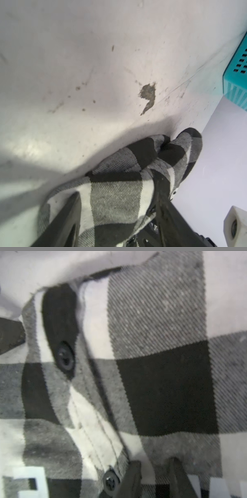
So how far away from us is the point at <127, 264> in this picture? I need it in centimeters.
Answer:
Roughly 11.1cm from the viewpoint.
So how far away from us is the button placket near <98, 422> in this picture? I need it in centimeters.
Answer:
Roughly 10.8cm from the viewpoint.
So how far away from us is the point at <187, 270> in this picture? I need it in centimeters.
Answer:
Roughly 7.1cm from the viewpoint.
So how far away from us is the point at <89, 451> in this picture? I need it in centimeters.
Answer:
Roughly 11.4cm from the viewpoint.
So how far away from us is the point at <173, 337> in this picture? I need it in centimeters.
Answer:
Roughly 8.1cm from the viewpoint.
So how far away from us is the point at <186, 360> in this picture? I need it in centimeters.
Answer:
Roughly 8.1cm from the viewpoint.
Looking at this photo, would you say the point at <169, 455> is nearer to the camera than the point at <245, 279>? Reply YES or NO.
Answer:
NO
